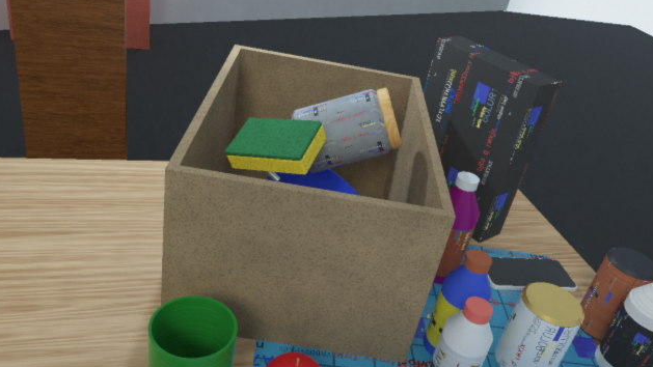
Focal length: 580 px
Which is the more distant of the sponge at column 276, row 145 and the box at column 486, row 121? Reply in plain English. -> It would be the box.
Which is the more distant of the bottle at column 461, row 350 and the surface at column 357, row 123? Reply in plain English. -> It would be the surface at column 357, row 123.
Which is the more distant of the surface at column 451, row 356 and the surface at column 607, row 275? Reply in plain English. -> It would be the surface at column 607, row 275.
